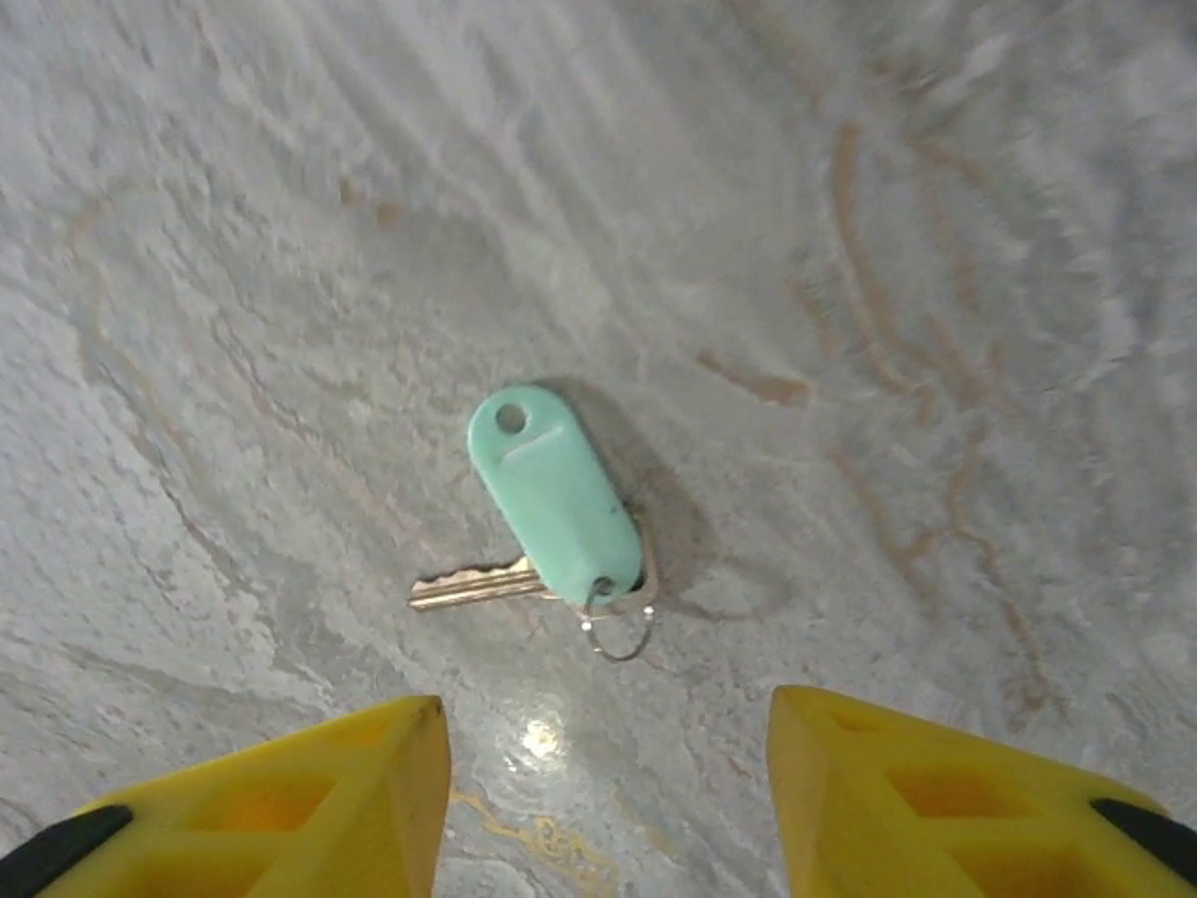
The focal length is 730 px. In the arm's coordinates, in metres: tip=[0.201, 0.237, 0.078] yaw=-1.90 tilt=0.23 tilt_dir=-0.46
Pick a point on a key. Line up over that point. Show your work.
Key: at (554, 491)
Where the gripper would land: (597, 564)
Offset right in the picture ~ -0.008 m
Offset up in the picture ~ 0.015 m
Picture right, in the arm's axes = (cos(yaw), sin(yaw)) = (cos(-1.90), sin(-1.90)) = (-0.323, -0.946)
Picture up, in the arm's axes = (-sin(yaw), cos(yaw)) = (0.946, -0.323)
Move = offset right * picture right + offset up * picture up = -0.008 * (-0.323, -0.946) + 0.015 * (0.946, -0.323) = (0.017, 0.003) m
Target = tip + move = (0.201, 0.237) + (0.017, 0.003) = (0.218, 0.240) m
Distance to move = sqrt(0.017**2 + 0.003**2) = 0.017 m
Lined up before moving (within 0.02 m)? 0.017 < 0.02, so yes
